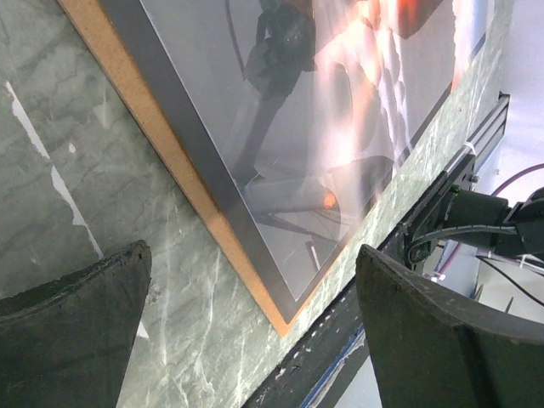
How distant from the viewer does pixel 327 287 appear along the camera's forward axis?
0.285m

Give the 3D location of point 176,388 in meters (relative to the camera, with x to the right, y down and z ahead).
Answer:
(-0.049, 0.095, 0.186)

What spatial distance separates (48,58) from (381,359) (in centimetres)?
13.7

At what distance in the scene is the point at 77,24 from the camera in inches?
4.34

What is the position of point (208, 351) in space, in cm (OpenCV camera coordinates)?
(-3.4, 8.0, 19.8)

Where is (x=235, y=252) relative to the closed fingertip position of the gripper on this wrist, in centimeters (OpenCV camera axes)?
(-1.1, 0.7, 4.2)

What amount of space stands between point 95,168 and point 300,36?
0.119m

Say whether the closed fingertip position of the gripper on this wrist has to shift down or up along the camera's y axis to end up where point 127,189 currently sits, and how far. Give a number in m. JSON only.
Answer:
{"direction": "up", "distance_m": 0.024}

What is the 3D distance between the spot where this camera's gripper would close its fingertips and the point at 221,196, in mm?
36

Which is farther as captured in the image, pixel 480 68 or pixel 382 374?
pixel 480 68

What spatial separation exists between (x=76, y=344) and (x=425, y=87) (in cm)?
32.3

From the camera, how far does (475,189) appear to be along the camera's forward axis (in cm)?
57.3

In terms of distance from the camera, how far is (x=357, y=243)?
305 millimetres

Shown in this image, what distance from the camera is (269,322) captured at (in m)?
0.236

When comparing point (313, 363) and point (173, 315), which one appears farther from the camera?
point (313, 363)

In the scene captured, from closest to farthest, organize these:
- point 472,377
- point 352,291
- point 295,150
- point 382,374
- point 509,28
point 472,377 → point 382,374 → point 295,150 → point 352,291 → point 509,28

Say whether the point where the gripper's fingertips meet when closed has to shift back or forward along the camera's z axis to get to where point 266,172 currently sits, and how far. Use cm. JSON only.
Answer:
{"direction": "forward", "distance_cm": 4.3}

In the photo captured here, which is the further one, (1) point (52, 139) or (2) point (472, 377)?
(1) point (52, 139)

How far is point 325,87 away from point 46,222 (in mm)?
158

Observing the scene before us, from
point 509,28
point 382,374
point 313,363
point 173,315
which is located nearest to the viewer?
point 382,374

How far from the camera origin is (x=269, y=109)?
0.182 meters

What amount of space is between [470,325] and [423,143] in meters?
0.323

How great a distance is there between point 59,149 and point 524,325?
13.3 centimetres

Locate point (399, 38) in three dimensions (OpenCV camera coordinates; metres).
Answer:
(0.091, -0.118, 0.262)

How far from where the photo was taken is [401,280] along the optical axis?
102mm

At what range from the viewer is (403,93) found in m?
0.289

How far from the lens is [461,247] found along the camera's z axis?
23.64 inches
